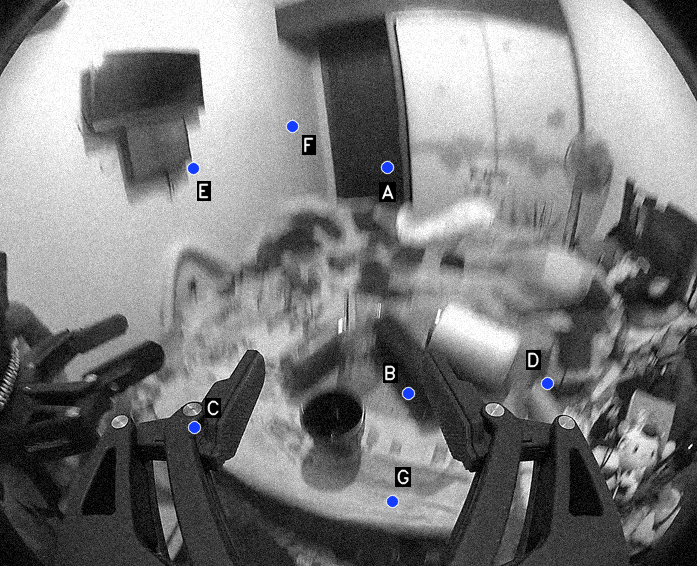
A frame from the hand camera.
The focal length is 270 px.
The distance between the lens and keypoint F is 2093 mm.
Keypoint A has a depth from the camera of 2545 mm.
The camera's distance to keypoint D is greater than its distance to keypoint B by 74 mm.
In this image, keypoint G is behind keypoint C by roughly 177 mm.
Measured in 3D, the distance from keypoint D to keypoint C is 661 mm.
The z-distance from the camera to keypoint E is 1271 mm.
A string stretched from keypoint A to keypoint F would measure 1049 mm.
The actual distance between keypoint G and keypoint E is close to 1664 mm.
